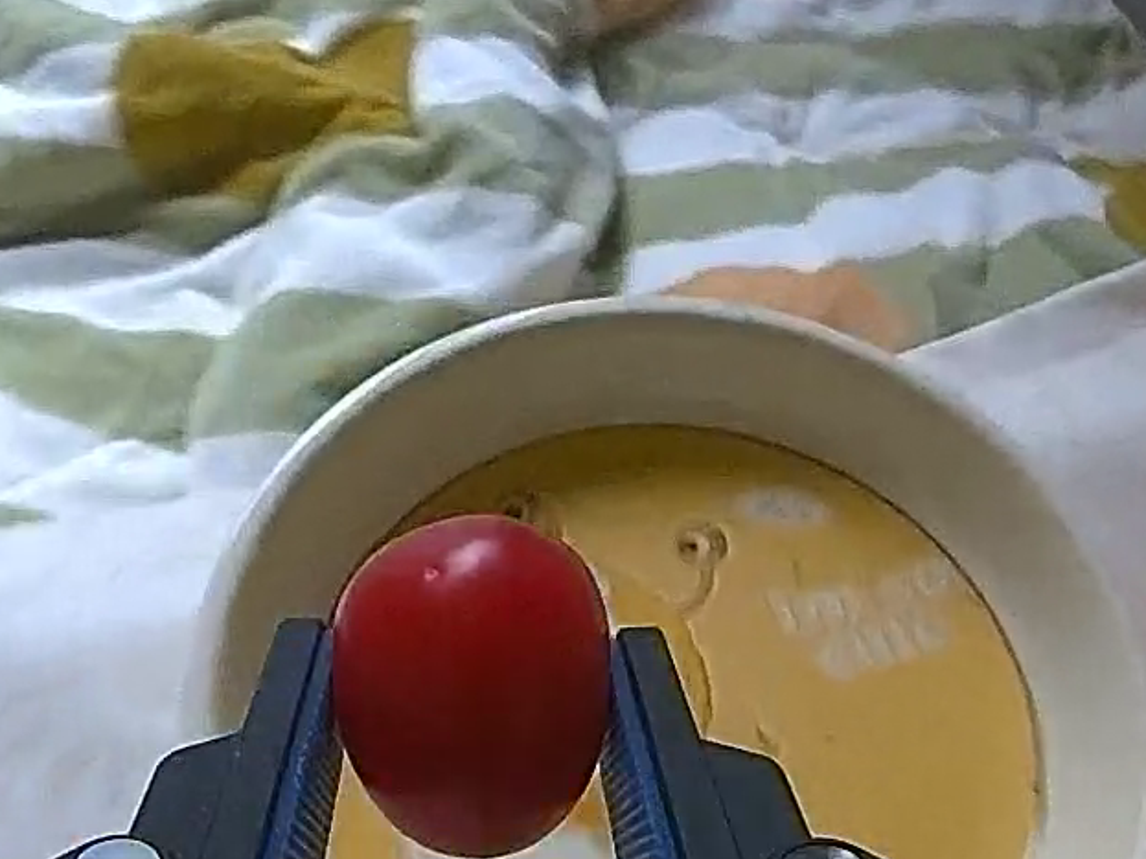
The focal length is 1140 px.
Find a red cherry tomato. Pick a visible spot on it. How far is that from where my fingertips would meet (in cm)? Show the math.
Where the fingertips would meet: pixel (472, 663), depth ≈ 13.1 cm
Red cherry tomato: pixel (475, 641), depth ≈ 10.2 cm
Forward = object depth - fingertip depth = 10.2 - 13.1 = -2.9 cm
Right of the fingertips ≈ 0.0 cm
Down from the fingertips ≈ -1.0 cm
Straight-line distance = √(forward² + right² + down²) = √((-2.9)² + 0.0² + (-1.0)²) = 3.1 cm
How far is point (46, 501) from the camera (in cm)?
44.3
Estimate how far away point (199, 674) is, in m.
0.20
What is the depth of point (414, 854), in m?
0.21
